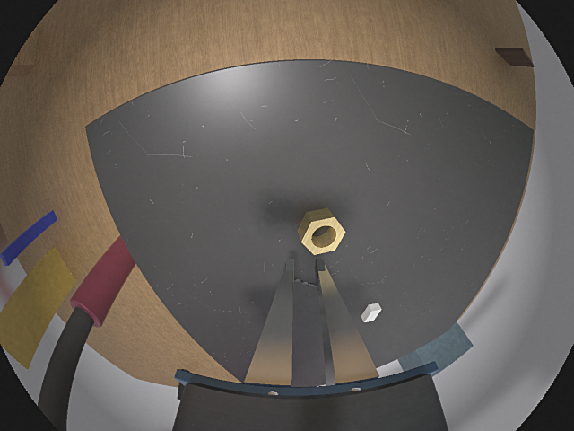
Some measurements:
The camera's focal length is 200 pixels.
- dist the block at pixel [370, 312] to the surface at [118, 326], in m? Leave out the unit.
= 2.835
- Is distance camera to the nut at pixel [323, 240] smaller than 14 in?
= yes
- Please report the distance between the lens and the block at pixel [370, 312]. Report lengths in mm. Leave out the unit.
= 278
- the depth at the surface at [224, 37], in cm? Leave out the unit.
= 63.4
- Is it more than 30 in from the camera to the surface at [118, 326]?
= yes
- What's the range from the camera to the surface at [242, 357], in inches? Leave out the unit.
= 12.9
